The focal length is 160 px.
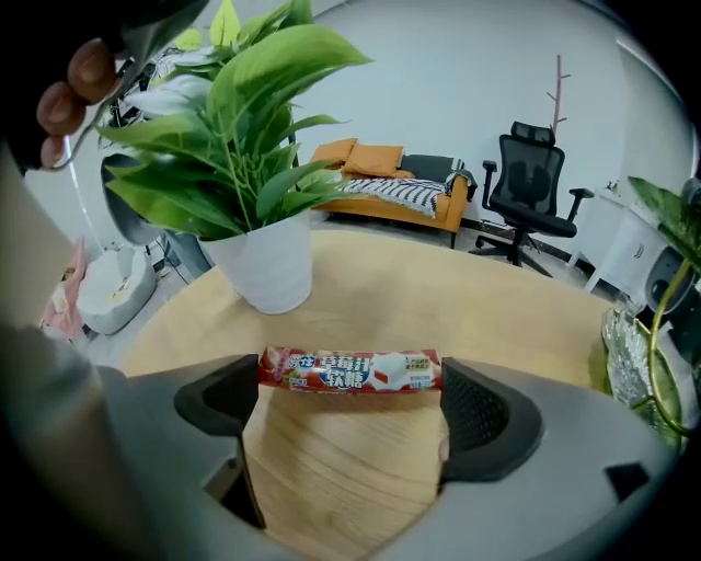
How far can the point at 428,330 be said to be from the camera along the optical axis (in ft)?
0.477

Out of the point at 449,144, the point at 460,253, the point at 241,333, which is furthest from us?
the point at 449,144

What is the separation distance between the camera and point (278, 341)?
0.485 ft

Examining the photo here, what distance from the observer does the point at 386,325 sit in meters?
0.154

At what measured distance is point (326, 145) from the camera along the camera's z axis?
65.16 inches

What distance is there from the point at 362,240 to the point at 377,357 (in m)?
0.235

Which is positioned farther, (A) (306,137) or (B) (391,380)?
(A) (306,137)

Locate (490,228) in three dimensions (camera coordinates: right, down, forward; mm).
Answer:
(1420, -505, 1327)

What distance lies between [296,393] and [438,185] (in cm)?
151.8

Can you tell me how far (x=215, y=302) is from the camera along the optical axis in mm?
195

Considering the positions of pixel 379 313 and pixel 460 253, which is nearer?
pixel 379 313

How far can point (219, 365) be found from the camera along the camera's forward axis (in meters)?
0.067

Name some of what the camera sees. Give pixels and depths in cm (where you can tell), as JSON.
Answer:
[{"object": "chair", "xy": [526, 185]}, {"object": "plant", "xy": [236, 121]}, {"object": "leaf dish", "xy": [630, 362]}, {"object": "white pot", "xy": [268, 268], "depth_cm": 13.2}, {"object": "sofa", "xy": [425, 219], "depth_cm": 108.0}, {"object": "table", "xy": [362, 301], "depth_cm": 18.1}]

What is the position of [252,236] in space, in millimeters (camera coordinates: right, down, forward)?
(-70, -31, 109)

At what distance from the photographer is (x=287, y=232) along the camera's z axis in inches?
4.89

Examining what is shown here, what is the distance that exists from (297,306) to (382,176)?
1.641m

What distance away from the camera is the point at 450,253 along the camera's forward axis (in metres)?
0.246
